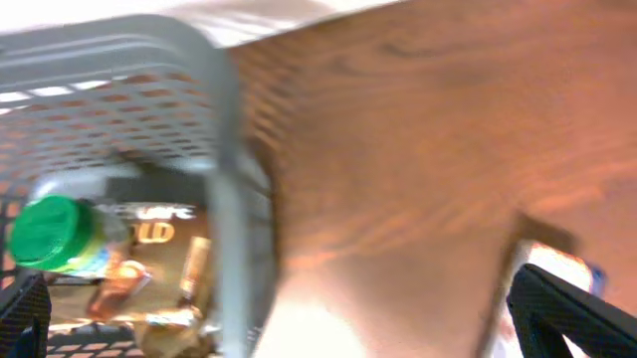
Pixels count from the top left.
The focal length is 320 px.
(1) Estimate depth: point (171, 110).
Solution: About 30.9 cm
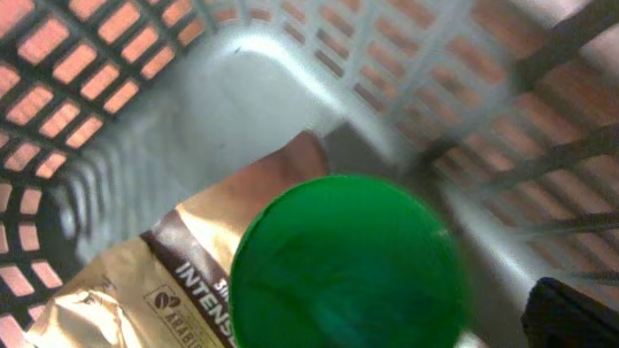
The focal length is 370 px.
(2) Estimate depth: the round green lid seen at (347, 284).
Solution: About 10.7 cm
